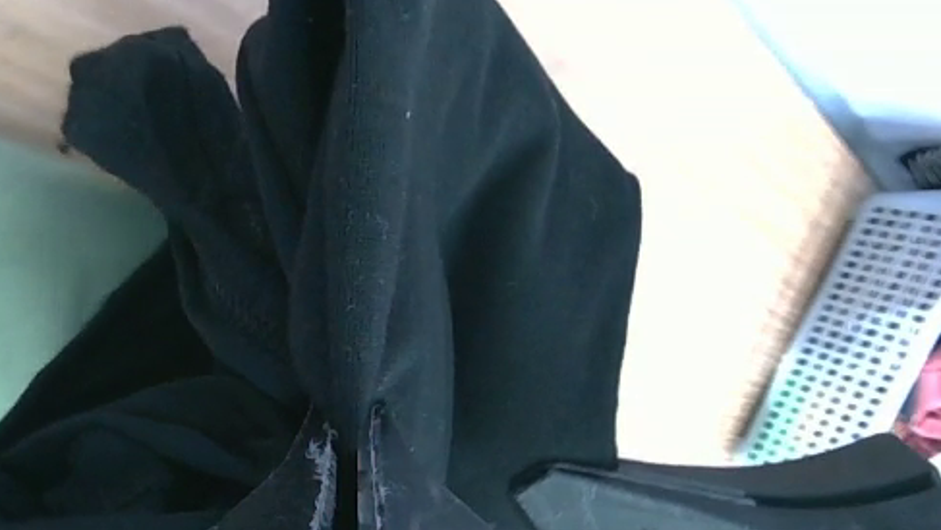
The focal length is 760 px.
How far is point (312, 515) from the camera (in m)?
0.086
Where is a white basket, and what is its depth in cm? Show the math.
Location: (891, 293)
Edge pixels: (815, 300), (926, 359)
Size in the image = sqrt((926 - 815)^2 + (359 - 300)^2) = 126 px
True size ≈ 10.1 cm
Depth = focal length * true size / size in the image = 760 * 10.1 / 126 = 60.9 cm
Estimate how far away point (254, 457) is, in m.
0.193
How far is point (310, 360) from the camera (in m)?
0.136
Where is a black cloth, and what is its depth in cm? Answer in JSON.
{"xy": [410, 293], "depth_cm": 15.8}
